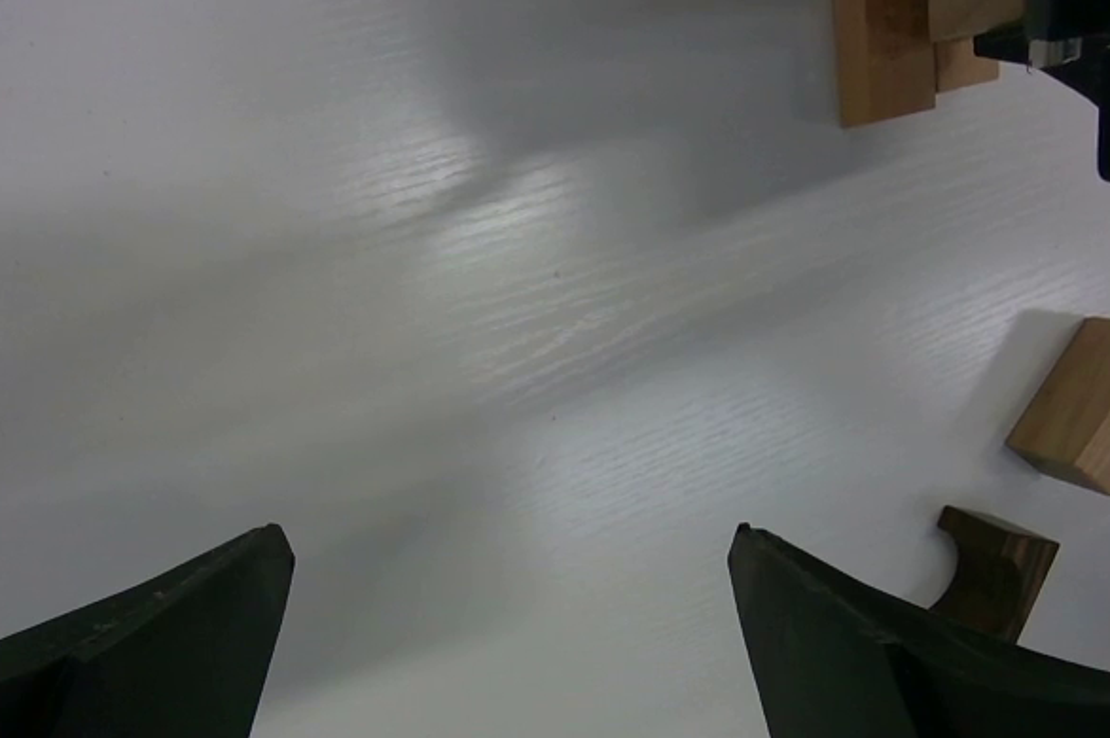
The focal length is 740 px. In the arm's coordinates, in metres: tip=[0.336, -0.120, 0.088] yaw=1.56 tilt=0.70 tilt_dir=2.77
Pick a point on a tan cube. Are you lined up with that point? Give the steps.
Tan cube: at (1076, 432)
Going straight down, the gripper lands at: (440, 455)
Error right in the picture ≈ 0.234 m
Error up in the picture ≈ -0.005 m (measured parallel to the ground, though from here the point appears above the landing spot)
Picture right, in the arm's axes = (cos(yaw), sin(yaw)) = (cos(1.56), sin(1.56)) = (0.011, 1.000)
Picture up, in the arm's axes = (-sin(yaw), cos(yaw)) = (-1.000, 0.011)
Move = error right · picture right + error up · picture up = 0.234 · (0.011, 1.000) + (-0.005) · (-1.000, 0.011) = (0.008, 0.234) m
Target = tip + move = (0.336, -0.120) + (0.008, 0.234) = (0.344, 0.114) m
Distance to move = √(0.008² + 0.234²) = 0.234 m
Lined up (within 0.02 m)? 0.234 ≥ 0.02, so no
